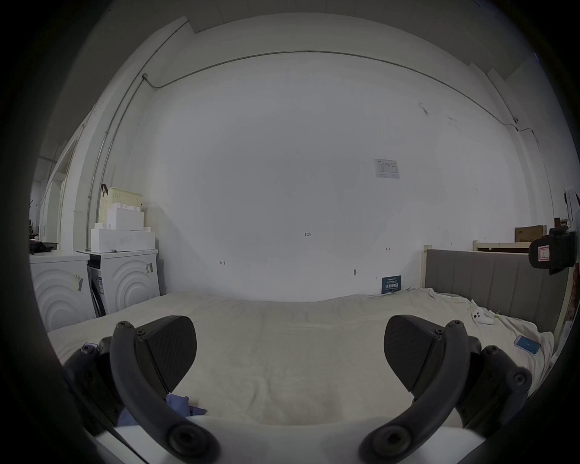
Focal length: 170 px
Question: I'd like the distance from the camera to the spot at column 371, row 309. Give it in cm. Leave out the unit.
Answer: 83.5

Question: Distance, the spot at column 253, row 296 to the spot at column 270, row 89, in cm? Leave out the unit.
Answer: 184.3

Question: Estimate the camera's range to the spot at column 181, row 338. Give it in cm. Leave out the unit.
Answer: 6.7

